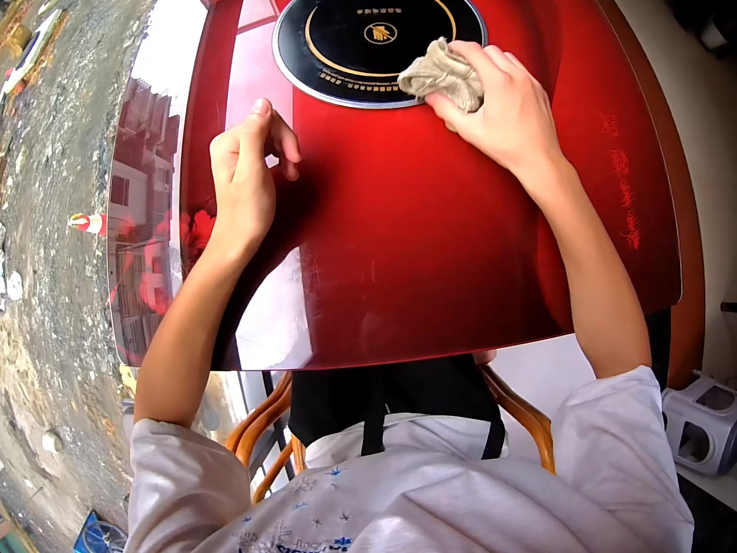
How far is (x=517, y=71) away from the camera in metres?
0.22

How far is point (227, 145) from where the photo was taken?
21.4 cm

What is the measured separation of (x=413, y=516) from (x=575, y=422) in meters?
0.19

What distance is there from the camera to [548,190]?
0.24m

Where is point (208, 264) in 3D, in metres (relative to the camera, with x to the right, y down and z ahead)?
(-0.139, -0.009, 0.253)

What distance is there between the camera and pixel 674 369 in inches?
35.23

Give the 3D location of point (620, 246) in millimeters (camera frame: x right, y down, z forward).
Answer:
(303, -35, 300)

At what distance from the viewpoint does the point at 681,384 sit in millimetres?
850

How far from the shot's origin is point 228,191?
0.742 ft

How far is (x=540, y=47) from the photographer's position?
0.997 ft

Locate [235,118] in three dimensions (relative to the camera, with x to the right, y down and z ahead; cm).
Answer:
(-100.0, -115.4, 201.9)

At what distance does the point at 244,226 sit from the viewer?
23.9 cm

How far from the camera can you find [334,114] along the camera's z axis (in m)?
0.36
